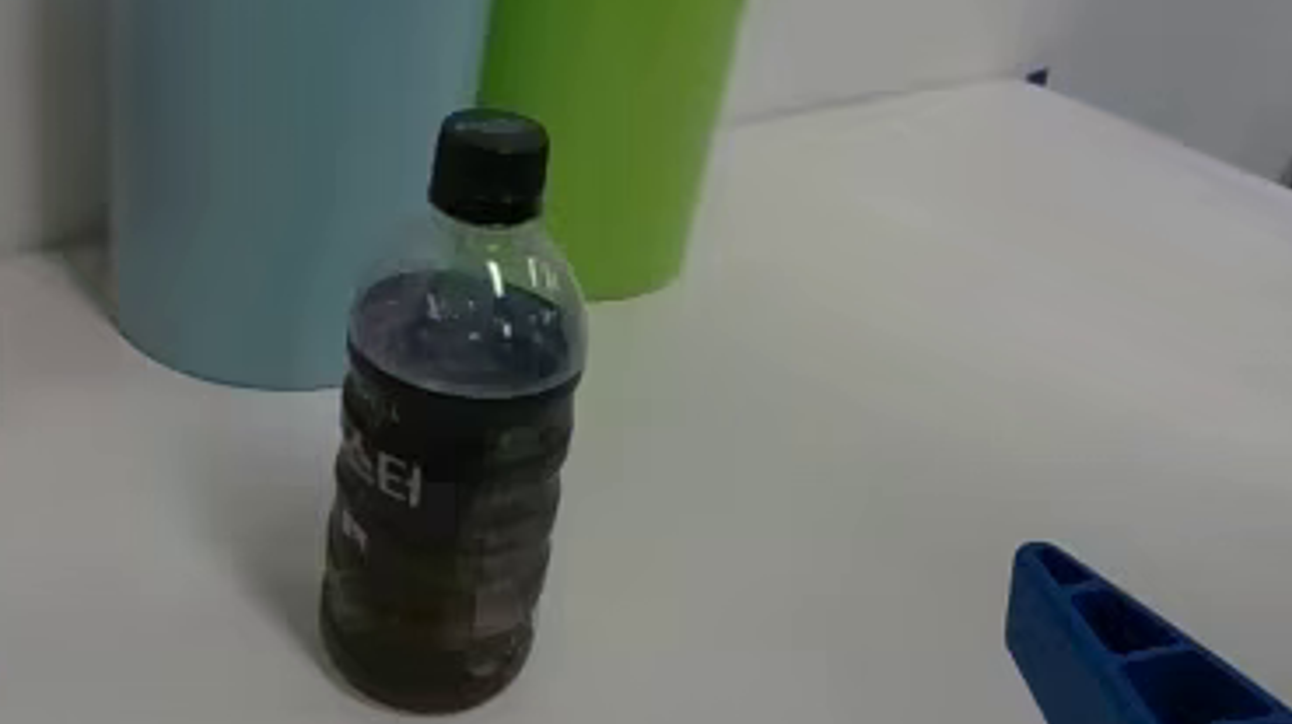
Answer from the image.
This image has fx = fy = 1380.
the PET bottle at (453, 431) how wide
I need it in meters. Best guess: 0.067 meters.
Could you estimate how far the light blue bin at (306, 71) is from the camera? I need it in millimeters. Somewhere near 503 millimeters.
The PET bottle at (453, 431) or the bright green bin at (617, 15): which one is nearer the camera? The PET bottle, by the look of it.
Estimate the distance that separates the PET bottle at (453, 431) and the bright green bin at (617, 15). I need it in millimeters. 276 millimeters or so.
